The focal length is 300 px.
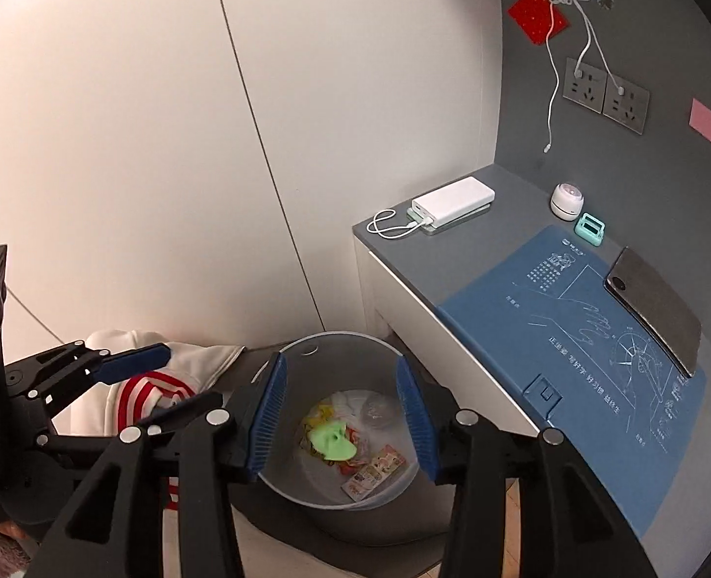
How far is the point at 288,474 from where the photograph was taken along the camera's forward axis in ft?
1.55

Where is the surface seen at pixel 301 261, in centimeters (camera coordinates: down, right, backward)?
(-4.8, -9.4, -51.5)

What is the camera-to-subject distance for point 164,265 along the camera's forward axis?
36.9 centimetres

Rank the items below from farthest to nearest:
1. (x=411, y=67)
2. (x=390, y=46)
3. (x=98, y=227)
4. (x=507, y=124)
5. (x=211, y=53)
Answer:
1. (x=507, y=124)
2. (x=411, y=67)
3. (x=390, y=46)
4. (x=98, y=227)
5. (x=211, y=53)

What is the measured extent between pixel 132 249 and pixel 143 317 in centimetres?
13.0

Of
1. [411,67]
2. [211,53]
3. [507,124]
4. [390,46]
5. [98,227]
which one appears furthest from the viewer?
[507,124]

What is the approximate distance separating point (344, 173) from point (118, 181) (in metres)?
0.33

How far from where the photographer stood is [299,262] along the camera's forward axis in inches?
20.35

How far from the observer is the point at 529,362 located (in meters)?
0.32

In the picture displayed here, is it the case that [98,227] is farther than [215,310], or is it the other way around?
[215,310]

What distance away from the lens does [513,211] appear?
20.31 inches

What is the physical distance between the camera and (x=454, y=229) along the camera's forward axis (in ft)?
1.63

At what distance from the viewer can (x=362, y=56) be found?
1.064ft

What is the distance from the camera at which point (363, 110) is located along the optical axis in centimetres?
38.6

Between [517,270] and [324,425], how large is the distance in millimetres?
437

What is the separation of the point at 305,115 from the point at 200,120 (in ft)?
0.45

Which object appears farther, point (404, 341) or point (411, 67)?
point (404, 341)

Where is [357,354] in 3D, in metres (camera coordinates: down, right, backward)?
(0.093, 0.004, -0.423)

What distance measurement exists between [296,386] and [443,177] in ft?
1.60

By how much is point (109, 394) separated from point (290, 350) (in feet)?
0.78

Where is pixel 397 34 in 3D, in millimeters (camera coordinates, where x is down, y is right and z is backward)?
(-368, 66, -319)

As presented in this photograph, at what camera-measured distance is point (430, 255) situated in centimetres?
46.3

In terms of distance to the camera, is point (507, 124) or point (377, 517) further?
point (507, 124)
